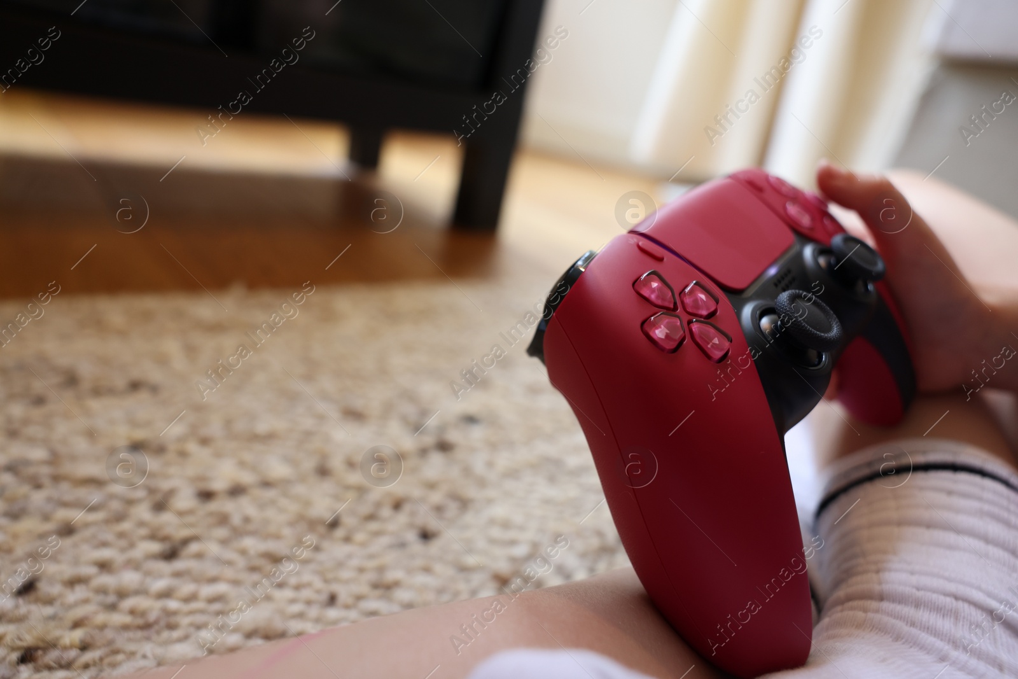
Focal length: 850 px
Of the two, point (x=98, y=503) and the controller touchpad, the farther is point (x=98, y=503).
From the lens, the black thumbstick grip near (x=808, y=320) is about 188 millimeters away.
The Euclidean distance from the controller touchpad near (x=723, y=232) to the black thumbstick grip near (x=808, y=320) measures 33 millimeters.
The picture puts point (x=530, y=560) at a depth of 259 millimeters.
When point (x=347, y=462) and point (x=245, y=552) are compared by distance to the camera, the closer is point (x=245, y=552).
The distance separating point (x=530, y=560) and point (x=98, y=503) is roughly 128 millimeters.
